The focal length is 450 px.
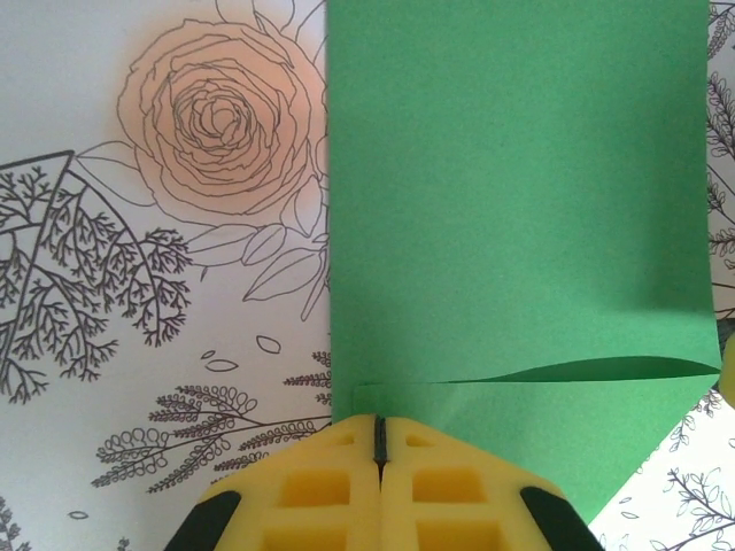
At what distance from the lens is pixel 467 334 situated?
101 mm

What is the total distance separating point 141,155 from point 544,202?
0.087m

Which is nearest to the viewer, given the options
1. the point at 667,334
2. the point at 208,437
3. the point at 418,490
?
the point at 418,490

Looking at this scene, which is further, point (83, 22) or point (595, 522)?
point (595, 522)

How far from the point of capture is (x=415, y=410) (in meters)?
0.099

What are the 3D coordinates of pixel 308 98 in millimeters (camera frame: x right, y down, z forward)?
(-13, -37, 93)

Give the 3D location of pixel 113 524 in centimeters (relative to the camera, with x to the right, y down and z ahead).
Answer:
(-5.2, 5.0, 8.9)

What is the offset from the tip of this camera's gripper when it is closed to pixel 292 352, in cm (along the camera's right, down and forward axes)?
(-1.9, -1.8, 0.1)

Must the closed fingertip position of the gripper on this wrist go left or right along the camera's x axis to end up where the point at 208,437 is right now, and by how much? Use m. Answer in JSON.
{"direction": "left", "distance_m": 0.035}

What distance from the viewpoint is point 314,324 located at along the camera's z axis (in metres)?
0.095

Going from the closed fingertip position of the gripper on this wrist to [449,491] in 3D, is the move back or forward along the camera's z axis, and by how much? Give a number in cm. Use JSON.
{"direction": "back", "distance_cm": 2.2}

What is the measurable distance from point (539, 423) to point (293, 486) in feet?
0.202

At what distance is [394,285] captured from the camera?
0.097 m

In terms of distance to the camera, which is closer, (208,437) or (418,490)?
(418,490)

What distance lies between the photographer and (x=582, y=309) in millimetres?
107

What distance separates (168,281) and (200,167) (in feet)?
0.078

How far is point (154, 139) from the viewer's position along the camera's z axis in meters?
0.087

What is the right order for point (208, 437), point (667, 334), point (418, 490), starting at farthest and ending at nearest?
point (667, 334) > point (208, 437) > point (418, 490)

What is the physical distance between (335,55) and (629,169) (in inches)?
2.98

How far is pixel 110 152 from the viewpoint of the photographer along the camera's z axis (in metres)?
0.085

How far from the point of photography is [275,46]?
0.091 m

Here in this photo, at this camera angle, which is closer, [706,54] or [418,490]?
[418,490]

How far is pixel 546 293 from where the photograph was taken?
0.342 ft

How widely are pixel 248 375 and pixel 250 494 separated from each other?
3.3 cm

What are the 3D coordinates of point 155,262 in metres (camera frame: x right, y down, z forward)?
(-0.043, -0.003, 0.088)

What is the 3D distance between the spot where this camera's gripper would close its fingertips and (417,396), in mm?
12

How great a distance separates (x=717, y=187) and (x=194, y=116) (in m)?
0.130
